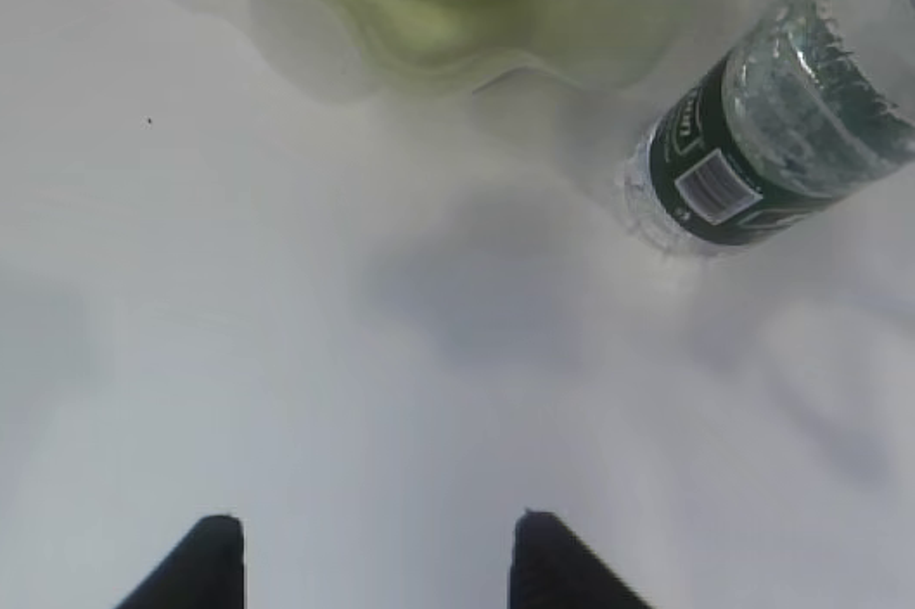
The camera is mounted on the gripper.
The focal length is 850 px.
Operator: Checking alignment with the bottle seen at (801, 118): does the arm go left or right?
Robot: right
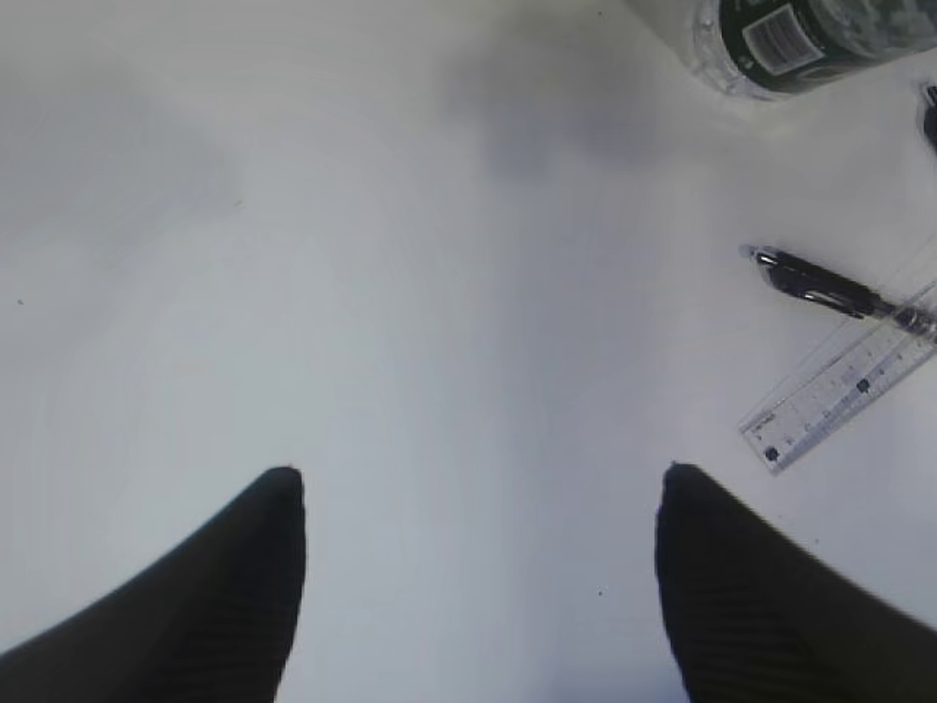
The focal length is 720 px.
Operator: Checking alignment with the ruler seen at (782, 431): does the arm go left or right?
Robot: right
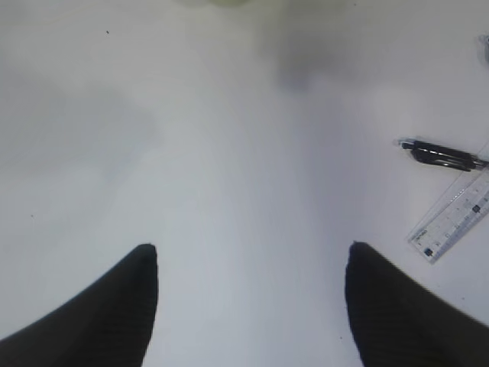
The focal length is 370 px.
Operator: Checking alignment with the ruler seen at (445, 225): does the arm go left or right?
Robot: right
